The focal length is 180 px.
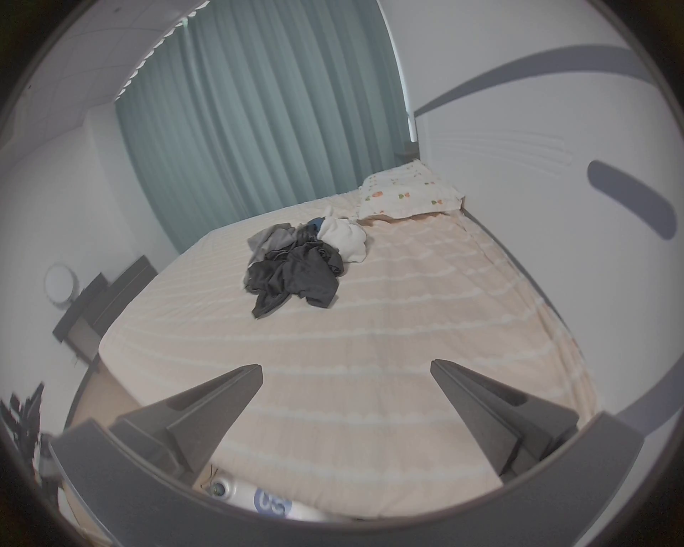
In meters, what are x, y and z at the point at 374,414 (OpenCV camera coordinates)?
(0.047, 0.203, 0.225)

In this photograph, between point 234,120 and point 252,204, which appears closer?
point 234,120

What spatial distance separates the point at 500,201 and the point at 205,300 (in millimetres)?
989

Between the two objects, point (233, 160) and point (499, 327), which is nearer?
point (499, 327)

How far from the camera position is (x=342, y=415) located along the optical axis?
0.235 metres

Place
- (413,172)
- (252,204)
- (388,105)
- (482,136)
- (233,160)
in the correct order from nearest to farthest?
1. (482,136)
2. (413,172)
3. (388,105)
4. (233,160)
5. (252,204)

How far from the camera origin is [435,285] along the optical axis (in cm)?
39.2

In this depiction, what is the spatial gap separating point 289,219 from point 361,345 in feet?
3.124

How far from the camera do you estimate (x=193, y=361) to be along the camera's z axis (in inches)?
14.92

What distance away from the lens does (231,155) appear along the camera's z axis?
1440 millimetres

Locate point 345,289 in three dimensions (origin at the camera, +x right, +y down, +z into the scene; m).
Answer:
(0.011, 0.039, 0.462)

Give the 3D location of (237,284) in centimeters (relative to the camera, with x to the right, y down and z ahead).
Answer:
(-37.8, 4.0, 62.1)

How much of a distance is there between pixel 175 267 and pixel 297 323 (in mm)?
1327

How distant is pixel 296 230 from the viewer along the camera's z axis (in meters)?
0.601

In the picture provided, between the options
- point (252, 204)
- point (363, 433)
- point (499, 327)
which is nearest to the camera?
point (363, 433)

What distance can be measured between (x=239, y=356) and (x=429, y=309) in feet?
1.400

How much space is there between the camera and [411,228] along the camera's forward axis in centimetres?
61.6

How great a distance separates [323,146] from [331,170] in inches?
8.42

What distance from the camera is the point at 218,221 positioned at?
6.285 ft

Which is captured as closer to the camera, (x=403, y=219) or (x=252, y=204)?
(x=403, y=219)

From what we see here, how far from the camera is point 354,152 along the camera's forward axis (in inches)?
54.76

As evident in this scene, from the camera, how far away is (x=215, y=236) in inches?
54.17

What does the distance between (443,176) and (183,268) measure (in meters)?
1.595
